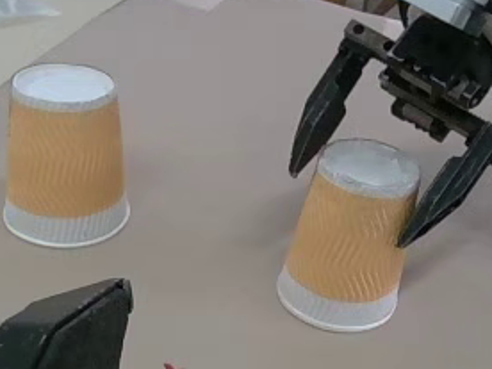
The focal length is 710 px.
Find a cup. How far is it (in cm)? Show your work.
Location: (65, 125)
Opposite edges: (66, 65), (66, 246)
Span in the image = 246 - 65 = 181 px
Physical span ~ 9.8 cm
Depth = focal length * physical span / span in the image = 710 * 9.8 / 181 = 38.4 cm
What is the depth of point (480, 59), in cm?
35.0
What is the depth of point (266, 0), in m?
0.787
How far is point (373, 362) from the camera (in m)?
0.356
